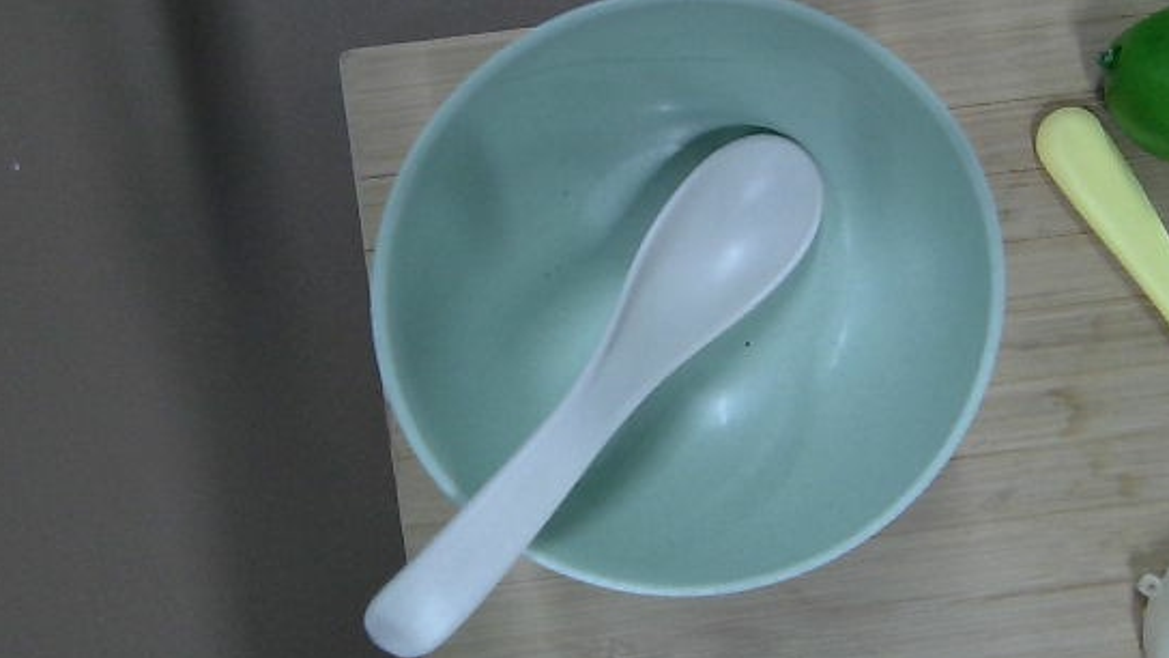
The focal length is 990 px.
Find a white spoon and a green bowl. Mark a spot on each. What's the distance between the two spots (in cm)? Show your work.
White spoon: pixel (733, 231), depth: about 24.9 cm
Green bowl: pixel (826, 409), depth: about 25.6 cm
Difference in the image plane: about 5.2 cm
Depth difference = 25.6 - 24.9 = 0.7 cm
Distance = sqrt(difference in the image plane^2 + depth difference^2) = sqrt(5.2^2 + 0.7^2) = 5.2 cm
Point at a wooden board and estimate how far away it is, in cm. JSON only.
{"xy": [991, 601], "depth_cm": 32.4}
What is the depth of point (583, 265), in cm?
26.1
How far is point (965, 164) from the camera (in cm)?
21.0
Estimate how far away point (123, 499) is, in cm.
32.9
